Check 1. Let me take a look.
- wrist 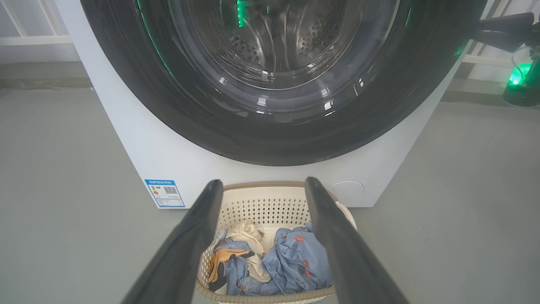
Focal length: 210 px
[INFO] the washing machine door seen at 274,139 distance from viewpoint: 36 centimeters.
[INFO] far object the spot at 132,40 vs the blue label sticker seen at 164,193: The blue label sticker seen at 164,193.
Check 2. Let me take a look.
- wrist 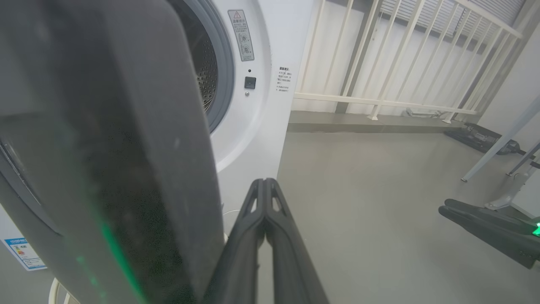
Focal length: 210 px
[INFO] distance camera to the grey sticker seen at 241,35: 36 centimeters.
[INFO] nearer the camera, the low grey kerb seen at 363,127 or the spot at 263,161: The spot at 263,161.
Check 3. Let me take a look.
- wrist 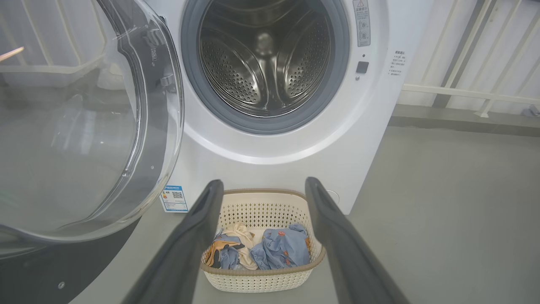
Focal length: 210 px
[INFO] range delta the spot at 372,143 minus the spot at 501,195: -29 centimeters.
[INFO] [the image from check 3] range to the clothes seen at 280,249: 48 centimeters.
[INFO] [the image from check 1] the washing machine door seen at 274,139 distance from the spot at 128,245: 43 centimeters.
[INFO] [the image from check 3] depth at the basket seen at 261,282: 41 centimeters.
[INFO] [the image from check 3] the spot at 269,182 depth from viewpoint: 57 centimeters.
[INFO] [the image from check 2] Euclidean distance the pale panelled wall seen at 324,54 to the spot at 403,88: 67 centimeters.
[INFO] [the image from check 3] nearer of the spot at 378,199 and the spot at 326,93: The spot at 326,93.
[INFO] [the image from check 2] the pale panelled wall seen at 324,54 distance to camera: 136 centimeters.
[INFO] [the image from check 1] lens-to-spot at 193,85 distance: 31 centimeters.
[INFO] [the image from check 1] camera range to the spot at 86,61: 29 centimeters.
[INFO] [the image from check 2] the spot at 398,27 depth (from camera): 125 centimeters.
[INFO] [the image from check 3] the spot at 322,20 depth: 38 centimeters.
